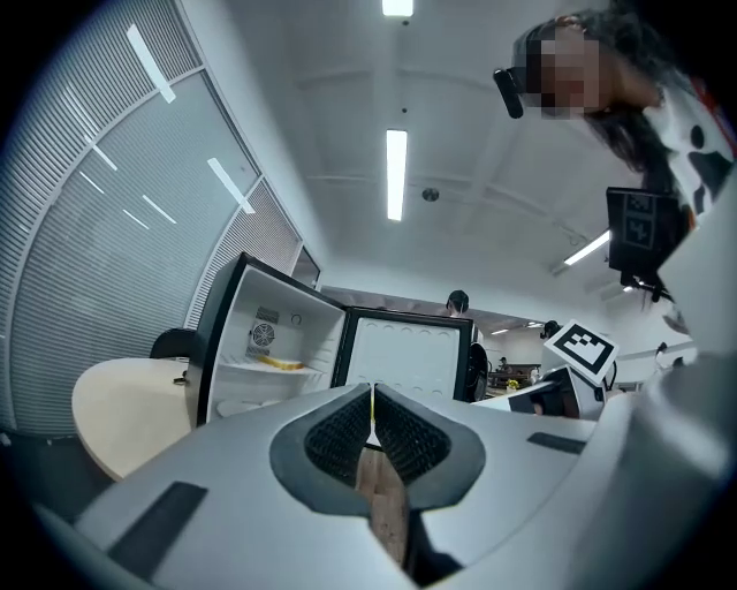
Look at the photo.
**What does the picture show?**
A fisheye view past a gripper's jaws shows an open black-and-white mini fridge in a bright room, with a person wearing a head-mounted device at the upper right.

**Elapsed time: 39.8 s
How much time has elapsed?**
39.8 seconds

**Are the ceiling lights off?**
No, the ceiling lights are on.

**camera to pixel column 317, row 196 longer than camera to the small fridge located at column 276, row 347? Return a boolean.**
True

